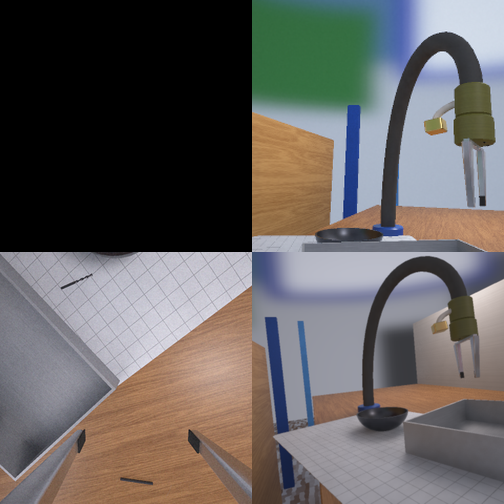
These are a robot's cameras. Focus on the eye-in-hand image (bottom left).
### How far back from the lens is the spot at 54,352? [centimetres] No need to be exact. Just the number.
24

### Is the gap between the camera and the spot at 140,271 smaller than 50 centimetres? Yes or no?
yes

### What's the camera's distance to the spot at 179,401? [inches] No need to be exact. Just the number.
10

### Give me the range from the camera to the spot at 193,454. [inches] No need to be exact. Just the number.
10

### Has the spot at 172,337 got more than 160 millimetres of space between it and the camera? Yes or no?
yes

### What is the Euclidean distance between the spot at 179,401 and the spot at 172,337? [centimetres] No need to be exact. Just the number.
10

